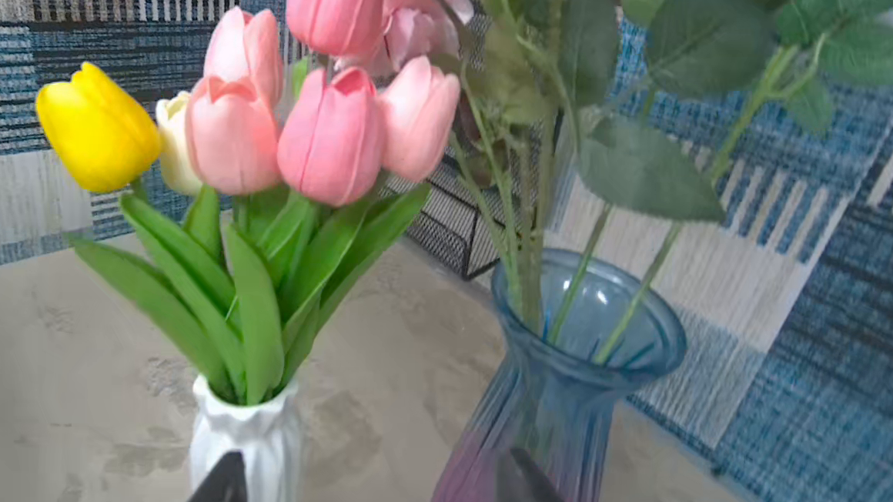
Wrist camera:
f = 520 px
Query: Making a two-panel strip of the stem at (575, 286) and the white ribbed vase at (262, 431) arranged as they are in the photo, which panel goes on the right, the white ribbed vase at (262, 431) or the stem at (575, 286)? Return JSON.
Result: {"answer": "the stem"}
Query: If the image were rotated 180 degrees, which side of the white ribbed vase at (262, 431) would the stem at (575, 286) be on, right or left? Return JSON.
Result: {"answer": "left"}
